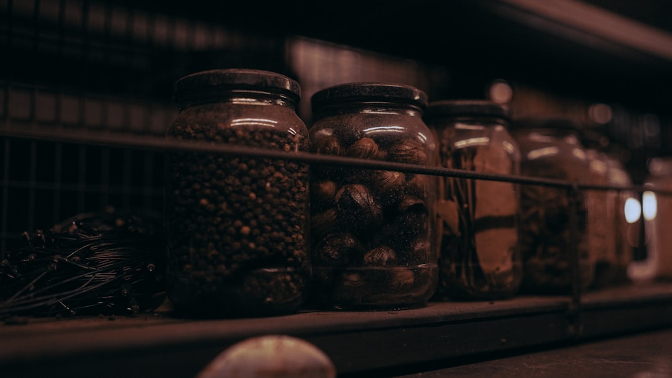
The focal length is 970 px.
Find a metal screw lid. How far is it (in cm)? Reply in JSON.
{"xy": [232, 82], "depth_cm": 61.7}
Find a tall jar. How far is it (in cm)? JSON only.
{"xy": [238, 198], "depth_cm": 59.2}
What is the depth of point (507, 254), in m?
0.745
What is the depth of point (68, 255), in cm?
63.4
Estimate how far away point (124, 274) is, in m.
0.643
